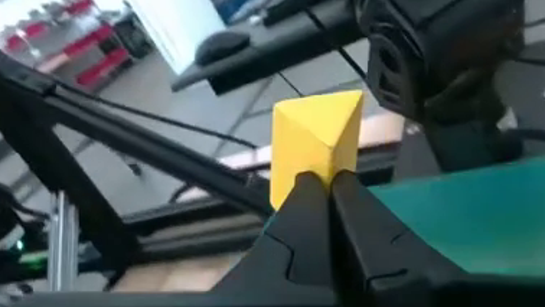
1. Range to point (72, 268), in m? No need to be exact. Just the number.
0.45
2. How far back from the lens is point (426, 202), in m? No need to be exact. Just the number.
0.27
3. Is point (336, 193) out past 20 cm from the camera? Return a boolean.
False
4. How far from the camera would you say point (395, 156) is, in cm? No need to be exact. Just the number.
36
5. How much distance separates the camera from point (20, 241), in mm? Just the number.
634
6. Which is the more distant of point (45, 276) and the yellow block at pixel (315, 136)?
point (45, 276)
